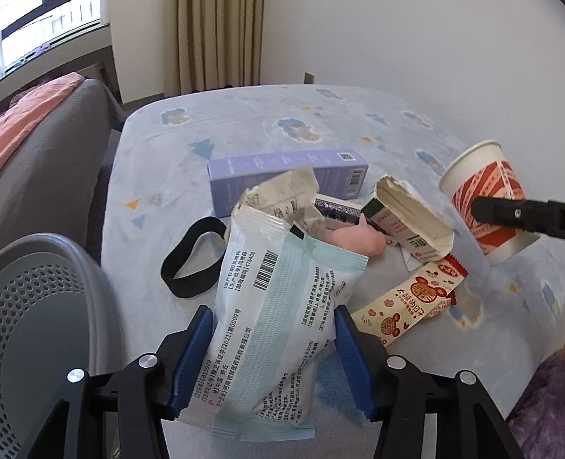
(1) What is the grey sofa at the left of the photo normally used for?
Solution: It is normally used for sitting or reclining.
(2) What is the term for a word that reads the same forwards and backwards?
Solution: A palindrome
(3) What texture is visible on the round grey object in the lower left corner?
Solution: Its surface has a mesh of small dots or perforations.
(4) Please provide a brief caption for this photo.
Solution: Robotic grippers above a cluttered table
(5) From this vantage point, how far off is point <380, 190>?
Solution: 19.2 cm
